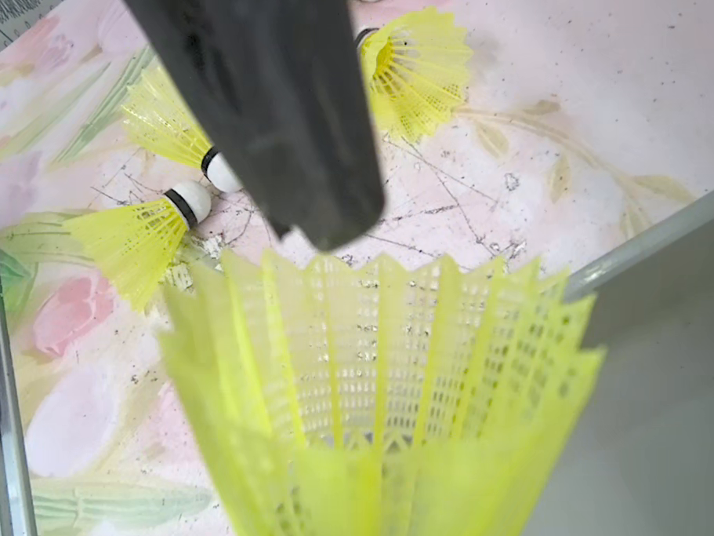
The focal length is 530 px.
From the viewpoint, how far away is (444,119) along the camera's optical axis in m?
0.307

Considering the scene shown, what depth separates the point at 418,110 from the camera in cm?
31.6

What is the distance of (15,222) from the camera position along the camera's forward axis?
0.407 metres

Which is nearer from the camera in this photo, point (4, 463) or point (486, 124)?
point (486, 124)

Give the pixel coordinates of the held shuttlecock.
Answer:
(381,433)

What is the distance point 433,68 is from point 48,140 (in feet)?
1.050

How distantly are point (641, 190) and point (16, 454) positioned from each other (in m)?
0.376

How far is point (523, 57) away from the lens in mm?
306

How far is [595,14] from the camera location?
300 mm

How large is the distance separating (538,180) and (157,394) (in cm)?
23.6

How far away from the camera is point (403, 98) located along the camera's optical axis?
323mm

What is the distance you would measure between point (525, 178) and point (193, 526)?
0.237 metres

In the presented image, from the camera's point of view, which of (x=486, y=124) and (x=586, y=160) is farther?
(x=486, y=124)

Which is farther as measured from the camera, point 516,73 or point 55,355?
point 55,355

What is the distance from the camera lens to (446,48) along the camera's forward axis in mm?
305

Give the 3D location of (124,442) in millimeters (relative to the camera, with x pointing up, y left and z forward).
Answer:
(-91, 131, 295)

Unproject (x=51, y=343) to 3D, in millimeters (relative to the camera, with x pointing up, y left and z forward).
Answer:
(-46, 200, 345)

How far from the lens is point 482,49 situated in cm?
31.8
